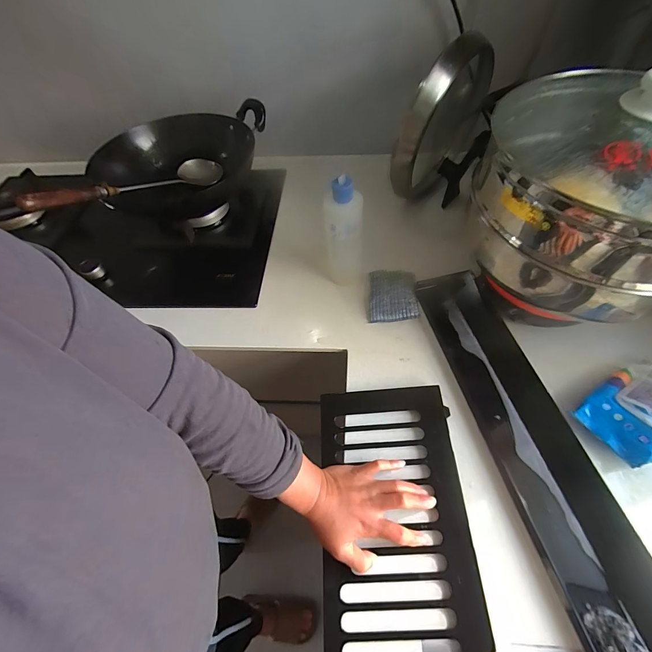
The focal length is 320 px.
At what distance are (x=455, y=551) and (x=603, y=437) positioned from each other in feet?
0.832

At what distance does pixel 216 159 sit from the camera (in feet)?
2.391

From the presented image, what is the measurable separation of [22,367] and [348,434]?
0.391 m

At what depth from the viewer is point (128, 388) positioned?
0.788 feet

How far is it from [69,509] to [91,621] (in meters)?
0.056

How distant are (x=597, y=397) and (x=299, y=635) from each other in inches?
43.41

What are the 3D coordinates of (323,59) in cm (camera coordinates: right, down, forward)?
(-0.5, -63.0, 74.8)

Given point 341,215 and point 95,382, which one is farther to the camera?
point 341,215

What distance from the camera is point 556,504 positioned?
0.411 meters

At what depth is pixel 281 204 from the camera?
0.751 meters

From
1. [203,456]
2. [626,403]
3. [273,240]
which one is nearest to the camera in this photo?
[203,456]

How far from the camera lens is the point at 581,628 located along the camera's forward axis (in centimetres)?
35.4

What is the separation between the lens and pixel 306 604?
1.057 meters

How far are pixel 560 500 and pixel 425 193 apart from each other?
0.662 meters

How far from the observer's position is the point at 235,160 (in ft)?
2.344

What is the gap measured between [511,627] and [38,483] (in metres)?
0.475

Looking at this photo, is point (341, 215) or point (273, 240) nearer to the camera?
point (341, 215)

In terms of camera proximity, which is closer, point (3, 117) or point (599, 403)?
point (599, 403)

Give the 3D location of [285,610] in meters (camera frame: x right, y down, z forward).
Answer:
(-0.124, 0.875, 1.036)

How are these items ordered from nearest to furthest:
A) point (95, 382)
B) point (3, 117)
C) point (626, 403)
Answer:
point (95, 382) < point (626, 403) < point (3, 117)

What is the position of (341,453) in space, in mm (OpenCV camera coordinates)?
(24, 183, 473)

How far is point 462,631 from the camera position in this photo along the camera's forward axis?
0.361 metres

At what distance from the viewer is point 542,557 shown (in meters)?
0.389
